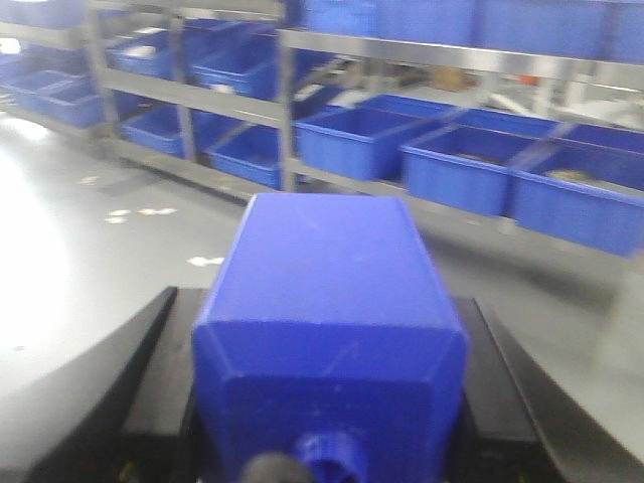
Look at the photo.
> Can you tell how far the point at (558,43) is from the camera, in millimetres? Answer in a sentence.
Seen from the camera, the point at (558,43) lies at a depth of 1415 mm.
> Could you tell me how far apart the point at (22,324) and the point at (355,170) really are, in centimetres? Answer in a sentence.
The point at (22,324) and the point at (355,170) sit about 126.7 cm from each other.
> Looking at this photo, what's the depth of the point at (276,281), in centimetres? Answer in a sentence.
The distance from the camera to the point at (276,281) is 8.9 cm.
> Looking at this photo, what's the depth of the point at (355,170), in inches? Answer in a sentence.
The point at (355,170) appears at a camera distance of 72.0 in.
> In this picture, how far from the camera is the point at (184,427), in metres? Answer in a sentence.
The point at (184,427) sits 0.078 m from the camera.
